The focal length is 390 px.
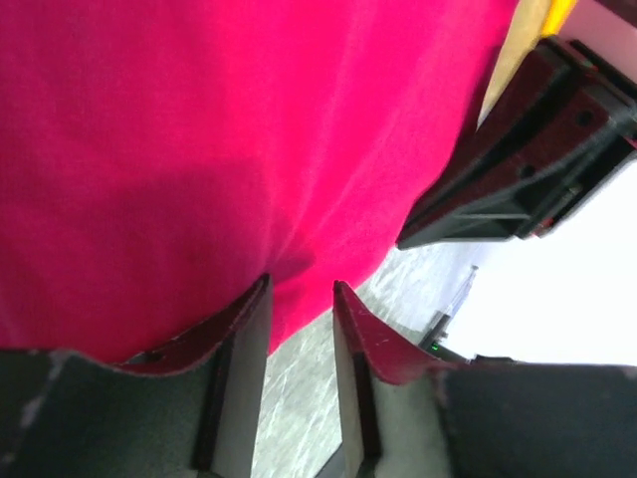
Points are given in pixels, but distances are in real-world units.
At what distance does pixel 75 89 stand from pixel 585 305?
865 millimetres

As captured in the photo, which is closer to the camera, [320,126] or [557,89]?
[320,126]

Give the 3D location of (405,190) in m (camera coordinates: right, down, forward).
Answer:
(0.046, -0.026, 0.201)

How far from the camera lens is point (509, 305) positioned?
2.647 ft

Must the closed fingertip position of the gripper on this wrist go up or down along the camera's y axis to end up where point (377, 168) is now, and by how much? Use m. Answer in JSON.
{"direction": "up", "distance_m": 0.050}

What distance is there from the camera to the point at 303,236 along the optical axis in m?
0.15

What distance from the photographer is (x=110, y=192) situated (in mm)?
80

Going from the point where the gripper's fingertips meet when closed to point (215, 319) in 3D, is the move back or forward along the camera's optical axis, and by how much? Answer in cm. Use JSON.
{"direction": "back", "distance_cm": 4.8}

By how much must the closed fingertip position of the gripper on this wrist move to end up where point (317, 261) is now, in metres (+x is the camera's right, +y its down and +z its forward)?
(0.006, -0.009, 0.016)

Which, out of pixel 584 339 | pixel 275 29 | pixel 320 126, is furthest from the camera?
pixel 584 339

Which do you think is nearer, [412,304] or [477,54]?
[477,54]

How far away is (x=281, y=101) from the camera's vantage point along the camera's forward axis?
0.10 m

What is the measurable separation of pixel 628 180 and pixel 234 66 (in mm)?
761

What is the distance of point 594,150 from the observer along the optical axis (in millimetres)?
181

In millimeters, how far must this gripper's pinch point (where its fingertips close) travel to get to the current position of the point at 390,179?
71

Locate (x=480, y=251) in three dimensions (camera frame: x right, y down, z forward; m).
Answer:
(0.324, 0.020, 0.770)

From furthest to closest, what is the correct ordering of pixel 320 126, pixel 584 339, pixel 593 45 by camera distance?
pixel 584 339
pixel 593 45
pixel 320 126

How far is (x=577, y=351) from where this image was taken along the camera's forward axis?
2.476ft

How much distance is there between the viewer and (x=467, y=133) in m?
0.22

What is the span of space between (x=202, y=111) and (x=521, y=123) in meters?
0.18

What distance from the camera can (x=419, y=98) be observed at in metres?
0.17

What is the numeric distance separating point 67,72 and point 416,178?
0.17 m

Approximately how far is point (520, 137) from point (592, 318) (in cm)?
68.3

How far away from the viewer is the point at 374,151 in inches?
6.31

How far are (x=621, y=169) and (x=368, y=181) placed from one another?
130 mm

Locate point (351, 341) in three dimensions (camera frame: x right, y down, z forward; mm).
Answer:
(8, 23, 88)

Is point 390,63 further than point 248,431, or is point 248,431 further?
point 390,63
